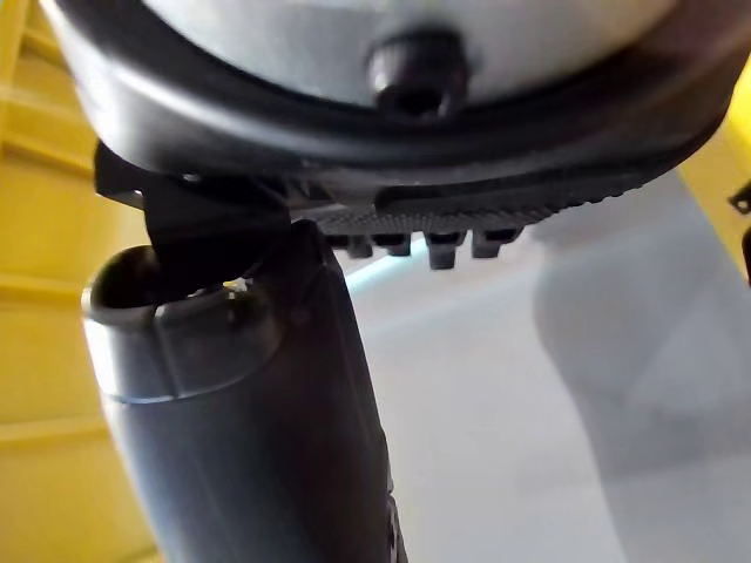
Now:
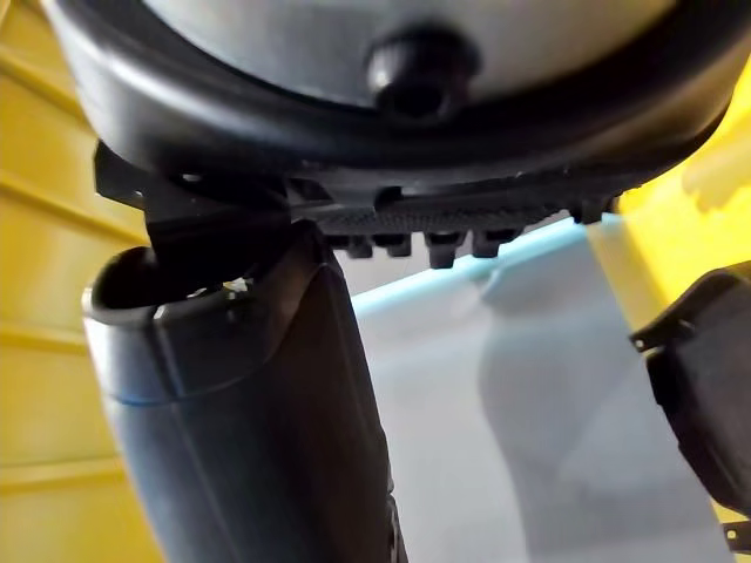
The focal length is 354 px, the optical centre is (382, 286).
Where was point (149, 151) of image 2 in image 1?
on the gripper
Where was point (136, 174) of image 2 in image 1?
on the gripper
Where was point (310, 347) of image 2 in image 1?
on the gripper
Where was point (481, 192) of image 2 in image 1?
on the gripper
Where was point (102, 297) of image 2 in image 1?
on the gripper
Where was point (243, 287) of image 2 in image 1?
on the gripper
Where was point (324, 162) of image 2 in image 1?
on the gripper
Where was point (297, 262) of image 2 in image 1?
on the gripper
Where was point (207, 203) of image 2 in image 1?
on the gripper
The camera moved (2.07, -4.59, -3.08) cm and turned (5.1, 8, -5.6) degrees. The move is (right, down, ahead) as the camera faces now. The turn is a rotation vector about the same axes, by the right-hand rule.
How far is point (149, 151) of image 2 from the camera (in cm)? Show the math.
In image 1: it moves with the camera, so can't triangulate
Depth ≈ 6.3 cm
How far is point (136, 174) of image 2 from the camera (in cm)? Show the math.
In image 1: it moves with the camera, so can't triangulate
Depth ≈ 7.1 cm
